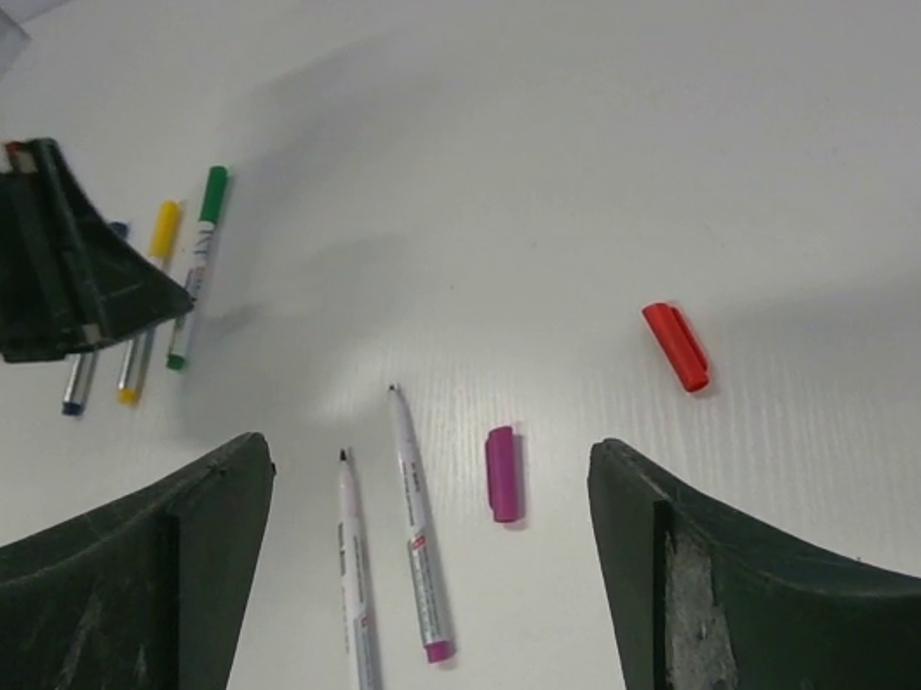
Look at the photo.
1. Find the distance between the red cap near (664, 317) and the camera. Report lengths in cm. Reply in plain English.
The range from the camera to the red cap near (664, 317) is 29.8 cm.
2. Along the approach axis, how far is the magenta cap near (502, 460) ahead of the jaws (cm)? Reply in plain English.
Only counting the approach direction, the magenta cap near (502, 460) is forward of the fingertip plane by 8.1 cm.
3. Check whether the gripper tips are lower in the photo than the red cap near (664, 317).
Yes.
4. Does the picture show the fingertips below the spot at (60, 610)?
No.
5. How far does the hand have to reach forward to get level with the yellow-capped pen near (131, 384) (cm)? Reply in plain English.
The forward offset of the yellow-capped pen near (131, 384) from the gripper's fingertips along the approach axis is 18.0 cm.
